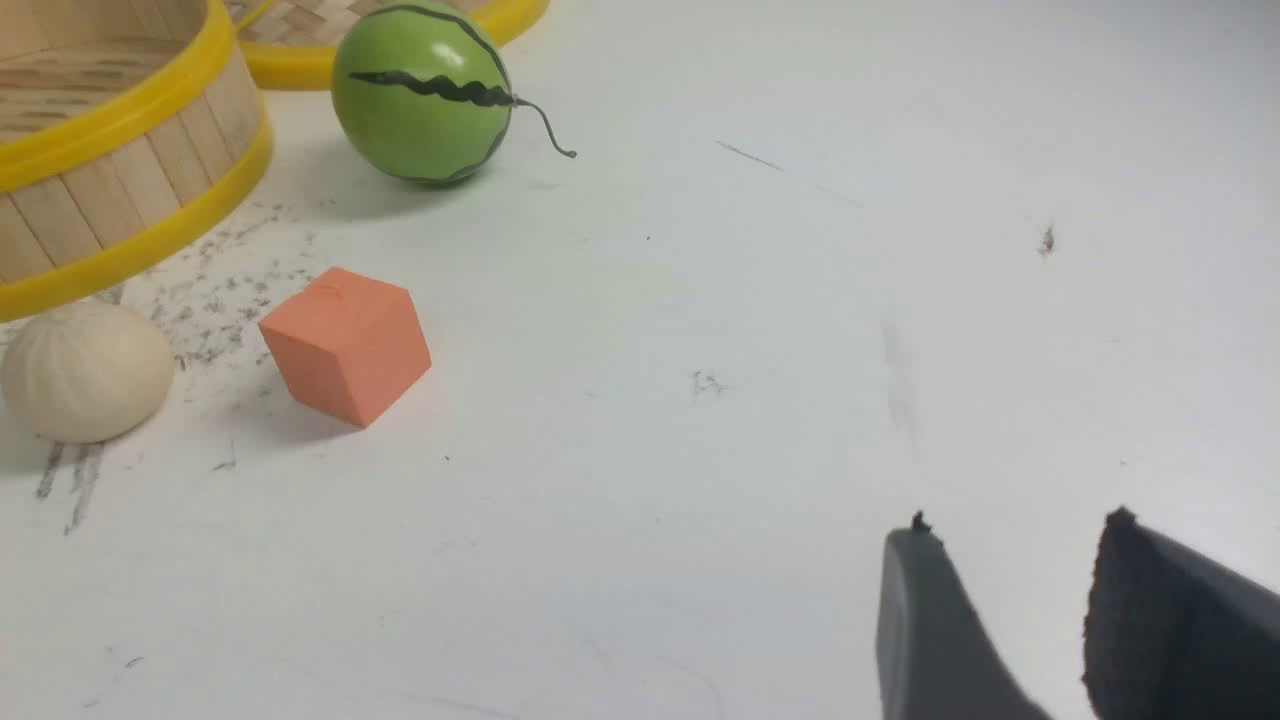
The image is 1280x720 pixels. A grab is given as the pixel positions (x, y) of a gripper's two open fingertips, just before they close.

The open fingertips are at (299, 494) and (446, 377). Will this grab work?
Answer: No

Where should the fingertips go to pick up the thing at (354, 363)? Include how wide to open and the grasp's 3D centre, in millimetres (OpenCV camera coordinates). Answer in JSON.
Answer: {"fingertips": [[269, 358], [397, 420]], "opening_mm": 64, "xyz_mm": [-113, 4, 314]}

